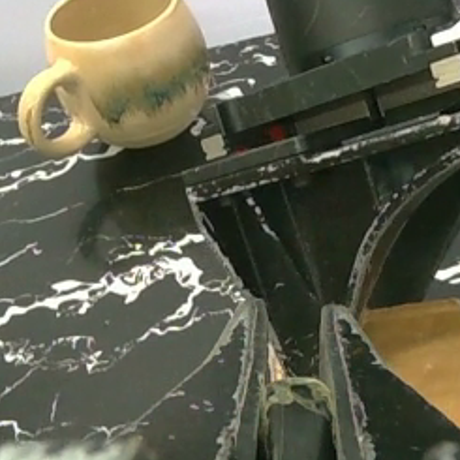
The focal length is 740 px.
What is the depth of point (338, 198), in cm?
21.5
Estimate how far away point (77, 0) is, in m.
0.478
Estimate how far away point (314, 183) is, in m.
0.217
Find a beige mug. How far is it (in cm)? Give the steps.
Location: (128, 55)
Edges: (49, 66), (207, 66)
Apparent span = 207 - 49 = 158 px
True span ≈ 9.6 cm
Depth = focal length × true span / apparent span = 740 × 9.6 / 158 = 45.0 cm
